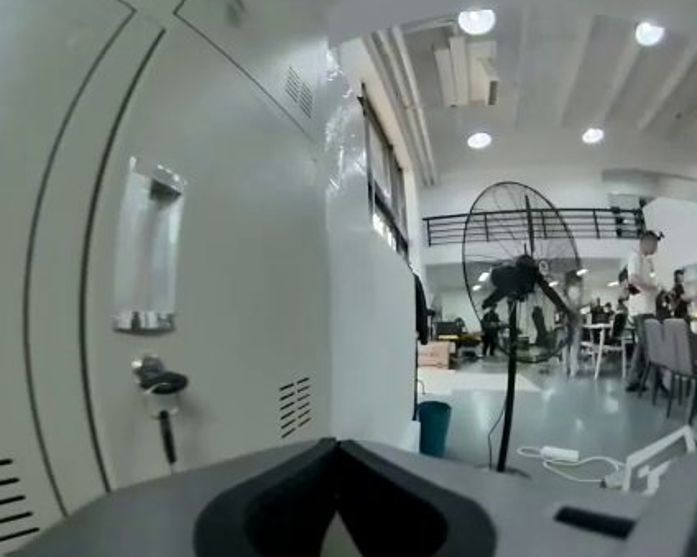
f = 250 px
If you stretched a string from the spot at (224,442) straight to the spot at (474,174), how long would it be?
6787 mm

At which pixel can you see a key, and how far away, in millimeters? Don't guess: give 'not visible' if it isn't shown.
(160,385), 106 mm

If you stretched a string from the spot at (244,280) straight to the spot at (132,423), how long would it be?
144 mm

